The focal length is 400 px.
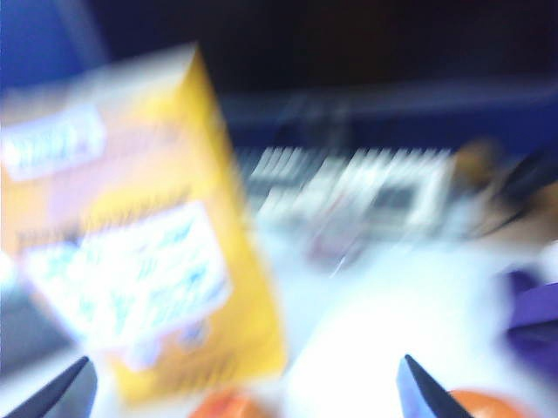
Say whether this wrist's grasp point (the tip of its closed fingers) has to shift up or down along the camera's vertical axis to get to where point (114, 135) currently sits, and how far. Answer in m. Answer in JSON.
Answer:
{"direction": "up", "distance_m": 0.078}

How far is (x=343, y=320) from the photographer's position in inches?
16.37

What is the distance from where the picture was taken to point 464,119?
1.877ft

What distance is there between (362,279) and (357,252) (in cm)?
3.8

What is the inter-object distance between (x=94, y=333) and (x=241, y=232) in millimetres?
131

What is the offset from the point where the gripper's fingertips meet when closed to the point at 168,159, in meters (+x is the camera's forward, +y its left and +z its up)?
(0.149, 0.062, 0.067)

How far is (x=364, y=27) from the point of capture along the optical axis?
0.445 meters

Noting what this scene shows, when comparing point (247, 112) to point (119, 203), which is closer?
point (119, 203)

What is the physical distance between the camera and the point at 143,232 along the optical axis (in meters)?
0.260

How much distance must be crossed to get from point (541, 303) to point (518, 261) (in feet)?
0.461

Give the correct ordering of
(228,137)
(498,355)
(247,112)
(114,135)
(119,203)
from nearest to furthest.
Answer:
(114,135) → (119,203) → (498,355) → (247,112) → (228,137)

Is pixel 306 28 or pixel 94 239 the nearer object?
pixel 94 239

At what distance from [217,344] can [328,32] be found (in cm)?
36.1

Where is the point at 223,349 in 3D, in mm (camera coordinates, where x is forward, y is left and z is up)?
(330, 50, -118)

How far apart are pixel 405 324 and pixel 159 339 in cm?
23.6

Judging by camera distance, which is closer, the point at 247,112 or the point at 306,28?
the point at 306,28

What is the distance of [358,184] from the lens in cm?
57.7

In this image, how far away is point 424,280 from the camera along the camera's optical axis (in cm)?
44.6

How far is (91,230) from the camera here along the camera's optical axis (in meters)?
0.250

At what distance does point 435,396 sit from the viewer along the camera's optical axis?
0.269 ft

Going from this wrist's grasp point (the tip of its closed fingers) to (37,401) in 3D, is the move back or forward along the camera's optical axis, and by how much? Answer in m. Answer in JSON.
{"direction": "back", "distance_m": 0.020}

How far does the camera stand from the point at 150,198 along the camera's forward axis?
0.252 meters

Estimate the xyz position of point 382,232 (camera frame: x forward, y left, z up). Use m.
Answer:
(0.541, -0.134, -0.034)

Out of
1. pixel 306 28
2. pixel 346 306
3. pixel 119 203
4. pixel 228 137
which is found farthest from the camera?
pixel 228 137

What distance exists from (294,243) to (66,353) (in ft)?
1.000

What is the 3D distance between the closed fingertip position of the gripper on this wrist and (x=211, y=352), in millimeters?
250

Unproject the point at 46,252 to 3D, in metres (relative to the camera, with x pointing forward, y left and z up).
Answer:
(0.256, 0.153, -0.029)
